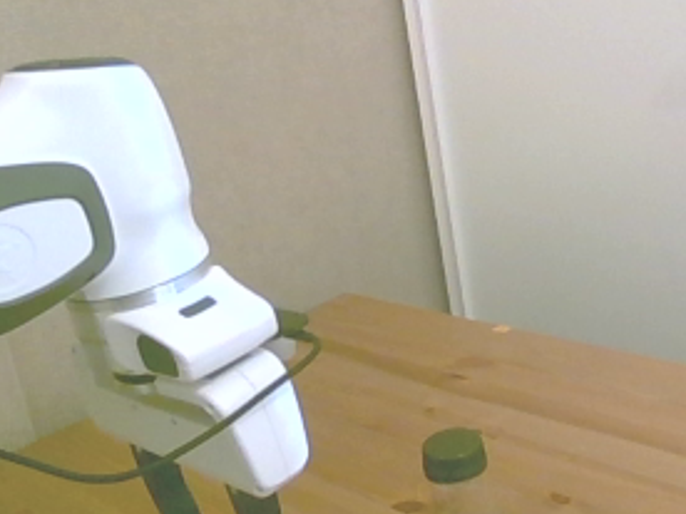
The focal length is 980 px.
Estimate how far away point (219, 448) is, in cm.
56.8
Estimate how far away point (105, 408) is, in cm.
65.4
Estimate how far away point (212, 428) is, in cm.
56.6
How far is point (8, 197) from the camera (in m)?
0.481
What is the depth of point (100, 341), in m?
0.564
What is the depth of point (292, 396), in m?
0.566
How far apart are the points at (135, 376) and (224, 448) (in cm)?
7.3
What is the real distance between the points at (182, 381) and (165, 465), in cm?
14.2
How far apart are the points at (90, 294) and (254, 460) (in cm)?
13.3
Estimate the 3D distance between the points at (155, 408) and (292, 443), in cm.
10.3
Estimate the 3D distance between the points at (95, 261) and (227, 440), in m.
0.128
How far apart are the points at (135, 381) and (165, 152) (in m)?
0.140
